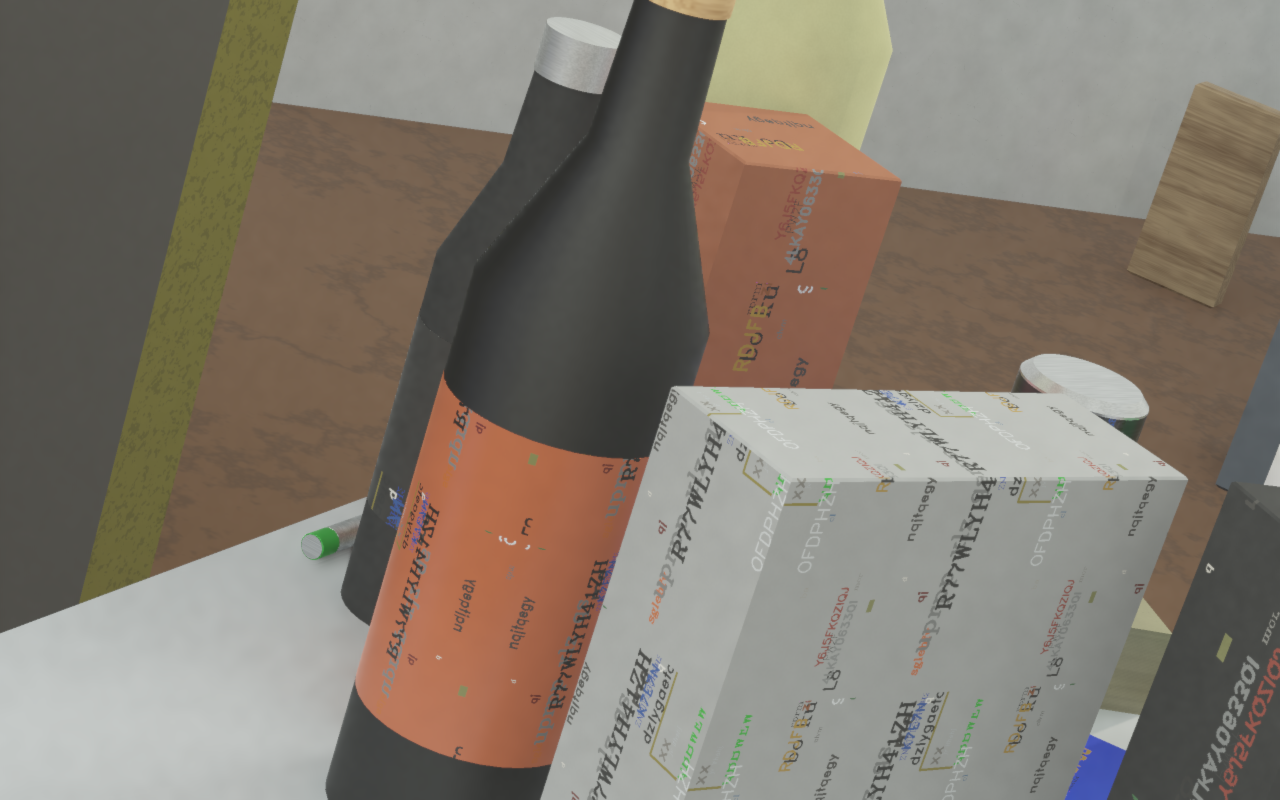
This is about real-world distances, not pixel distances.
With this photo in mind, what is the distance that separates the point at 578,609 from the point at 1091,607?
0.518 ft

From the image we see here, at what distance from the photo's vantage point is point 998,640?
35.19 inches

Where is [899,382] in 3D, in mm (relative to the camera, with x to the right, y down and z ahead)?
(315, -21, 3682)

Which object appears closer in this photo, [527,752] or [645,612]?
[645,612]

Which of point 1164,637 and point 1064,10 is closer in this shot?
point 1164,637

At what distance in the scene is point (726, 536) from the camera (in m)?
0.834

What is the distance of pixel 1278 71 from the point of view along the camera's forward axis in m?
4.753

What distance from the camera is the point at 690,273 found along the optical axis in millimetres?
922

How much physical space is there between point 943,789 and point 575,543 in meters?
0.134

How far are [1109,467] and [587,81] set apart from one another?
257 millimetres

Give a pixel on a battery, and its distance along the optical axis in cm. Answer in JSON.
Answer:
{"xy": [330, 539], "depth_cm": 115.3}

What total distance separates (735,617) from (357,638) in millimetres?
303

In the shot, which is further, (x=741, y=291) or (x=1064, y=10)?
(x=1064, y=10)

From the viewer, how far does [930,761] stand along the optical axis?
2.958 feet

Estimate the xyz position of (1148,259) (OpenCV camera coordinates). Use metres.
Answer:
(0.741, -0.205, 4.424)

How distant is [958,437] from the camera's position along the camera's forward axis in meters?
0.883

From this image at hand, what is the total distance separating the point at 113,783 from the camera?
960 millimetres

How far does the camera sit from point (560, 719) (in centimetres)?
96.2
